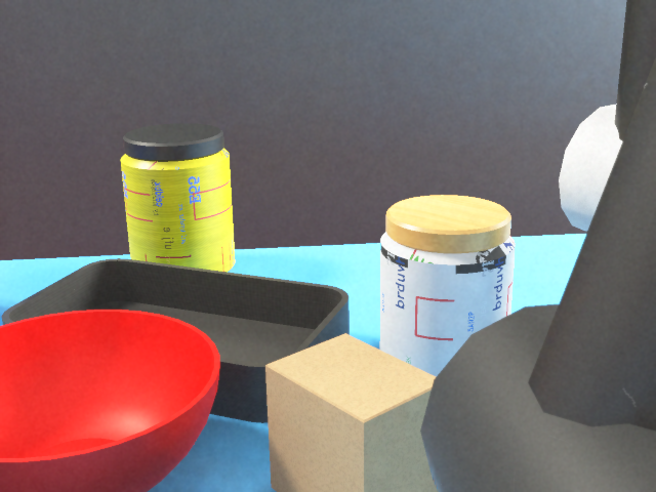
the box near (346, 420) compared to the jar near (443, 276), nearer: box
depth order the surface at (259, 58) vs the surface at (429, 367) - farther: surface at (259, 58)
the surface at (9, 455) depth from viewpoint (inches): 18
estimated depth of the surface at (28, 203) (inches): 43
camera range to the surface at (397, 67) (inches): 42
